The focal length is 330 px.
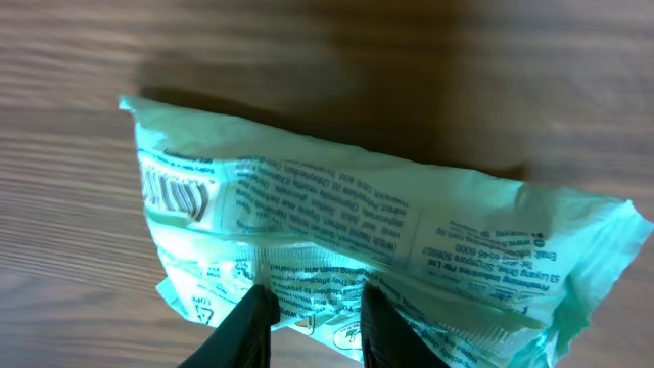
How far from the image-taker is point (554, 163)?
0.084 m

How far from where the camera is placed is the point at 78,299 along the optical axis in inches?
6.67

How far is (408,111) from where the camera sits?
0.086m

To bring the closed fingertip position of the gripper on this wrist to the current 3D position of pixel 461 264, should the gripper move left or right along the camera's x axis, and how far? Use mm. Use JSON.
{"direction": "right", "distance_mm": 36}

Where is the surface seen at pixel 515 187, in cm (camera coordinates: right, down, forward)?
(4.9, 0.1, 8.5)

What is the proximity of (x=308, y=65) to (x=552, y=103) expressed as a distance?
60 mm

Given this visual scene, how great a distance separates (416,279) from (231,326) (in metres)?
0.049

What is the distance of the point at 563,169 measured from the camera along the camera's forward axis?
3.33 inches

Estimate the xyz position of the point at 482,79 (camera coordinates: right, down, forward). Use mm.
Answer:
(38, -25, 79)

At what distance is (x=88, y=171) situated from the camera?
0.123m

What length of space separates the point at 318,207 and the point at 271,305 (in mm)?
30

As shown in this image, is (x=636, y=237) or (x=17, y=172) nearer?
(x=636, y=237)

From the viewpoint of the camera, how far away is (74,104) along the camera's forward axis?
0.358 feet

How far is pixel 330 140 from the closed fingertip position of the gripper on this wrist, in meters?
0.047

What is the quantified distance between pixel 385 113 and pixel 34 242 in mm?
171

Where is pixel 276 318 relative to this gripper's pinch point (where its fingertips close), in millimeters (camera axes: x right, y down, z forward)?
(-14, 5, 1)

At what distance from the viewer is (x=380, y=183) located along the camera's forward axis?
0.284ft

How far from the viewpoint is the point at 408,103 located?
0.085 metres

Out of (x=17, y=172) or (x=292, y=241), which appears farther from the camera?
(x=17, y=172)

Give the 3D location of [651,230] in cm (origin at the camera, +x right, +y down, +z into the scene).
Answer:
(7.8, 1.2, 7.9)

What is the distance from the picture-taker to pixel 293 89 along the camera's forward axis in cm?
9.0

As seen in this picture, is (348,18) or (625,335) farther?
(625,335)

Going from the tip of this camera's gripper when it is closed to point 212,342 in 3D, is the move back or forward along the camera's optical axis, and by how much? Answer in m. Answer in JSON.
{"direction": "back", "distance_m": 0.034}

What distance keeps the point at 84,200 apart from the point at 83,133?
0.105 ft

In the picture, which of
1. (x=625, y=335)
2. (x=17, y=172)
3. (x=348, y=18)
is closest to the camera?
(x=348, y=18)

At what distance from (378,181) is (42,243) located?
16.2cm

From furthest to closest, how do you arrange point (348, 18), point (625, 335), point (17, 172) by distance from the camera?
1. point (17, 172)
2. point (625, 335)
3. point (348, 18)
